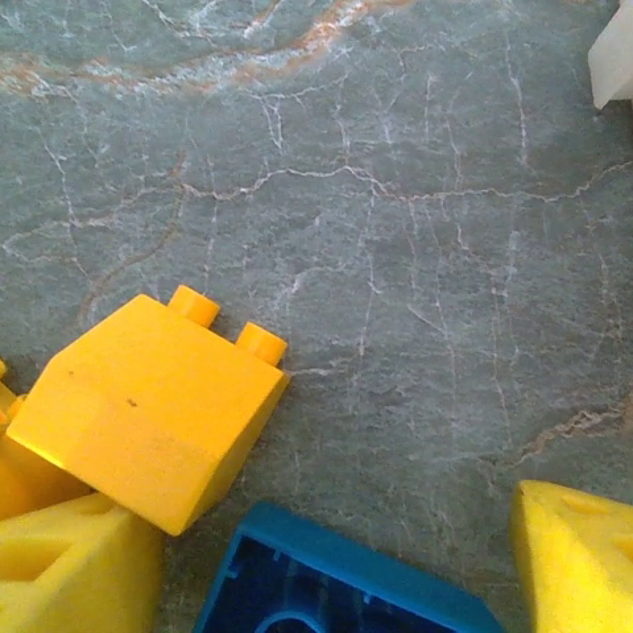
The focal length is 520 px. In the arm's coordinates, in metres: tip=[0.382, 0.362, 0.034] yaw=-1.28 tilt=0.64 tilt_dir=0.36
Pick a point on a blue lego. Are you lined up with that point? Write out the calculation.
Blue lego: pixel (290, 576)
Spot straight below the gripper: (343, 494)
Error right in the picture ~ -0.009 m
Error up in the picture ~ -0.011 m
Picture right, in the arm's axes = (cos(yaw), sin(yaw)) = (cos(-1.28), sin(-1.28)) = (0.287, -0.958)
Picture up, in the arm's axes = (-sin(yaw), cos(yaw)) = (0.958, 0.287)
Move = error right * picture right + error up * picture up = -0.009 * (0.287, -0.958) + (-0.011) * (0.958, 0.287) = (-0.013, 0.005) m
Target = tip + move = (0.382, 0.362) + (-0.013, 0.005) = (0.369, 0.367) m
Distance to move = sqrt((-0.013)**2 + 0.005**2) = 0.014 m
Lined up (within 0.02 m)? 0.014 < 0.02, so yes
